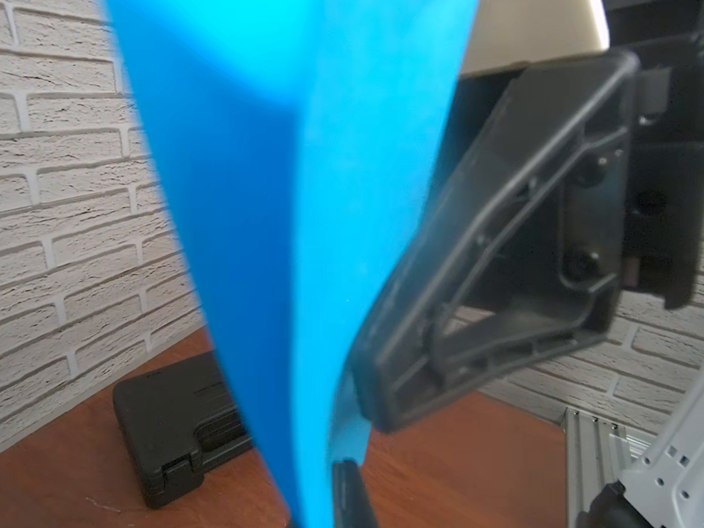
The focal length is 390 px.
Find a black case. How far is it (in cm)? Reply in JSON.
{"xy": [185, 431], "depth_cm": 52.2}
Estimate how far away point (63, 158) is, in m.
0.57
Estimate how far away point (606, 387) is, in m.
0.67
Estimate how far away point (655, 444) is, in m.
0.39
